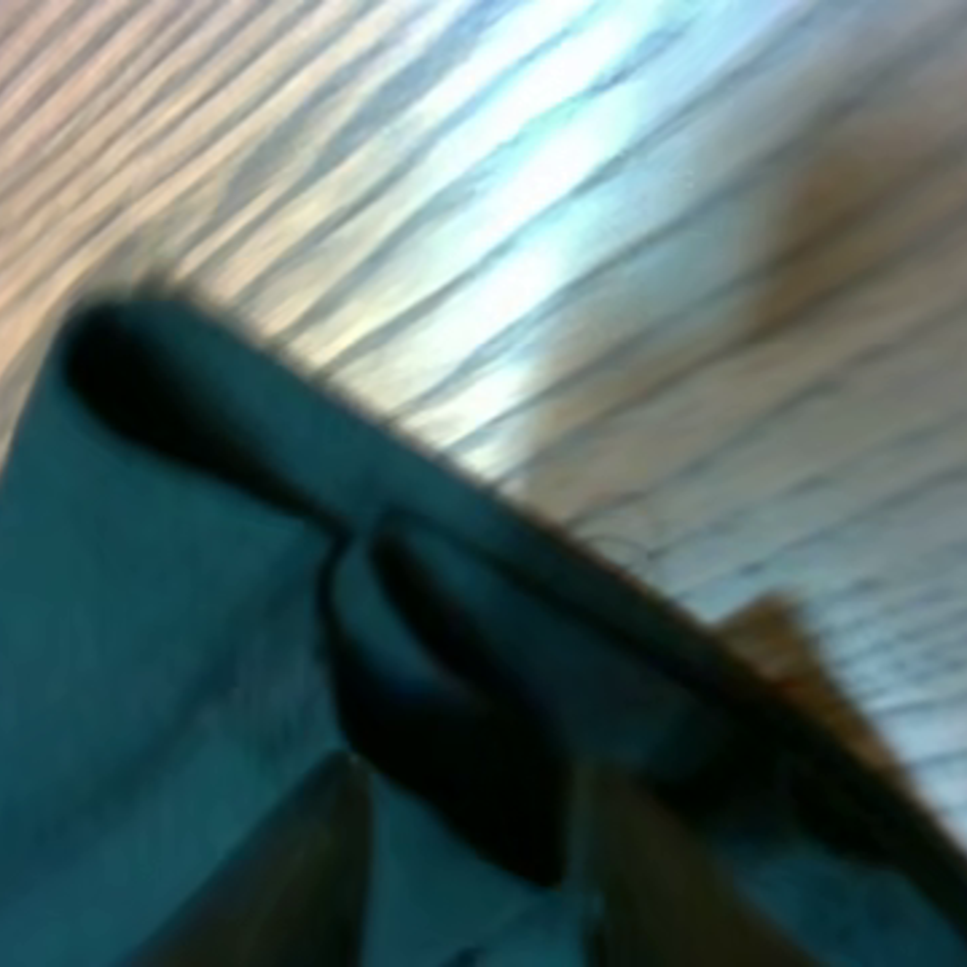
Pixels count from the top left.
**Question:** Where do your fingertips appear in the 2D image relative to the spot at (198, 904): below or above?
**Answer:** above

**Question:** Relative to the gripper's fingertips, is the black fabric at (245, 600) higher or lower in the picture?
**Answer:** higher

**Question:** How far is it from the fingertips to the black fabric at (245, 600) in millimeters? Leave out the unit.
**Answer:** 69

